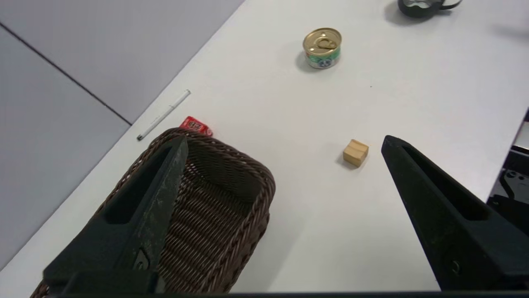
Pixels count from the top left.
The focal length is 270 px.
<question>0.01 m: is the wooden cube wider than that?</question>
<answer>yes</answer>
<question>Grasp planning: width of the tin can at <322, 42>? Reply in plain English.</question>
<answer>That'd be about 0.061 m.</answer>
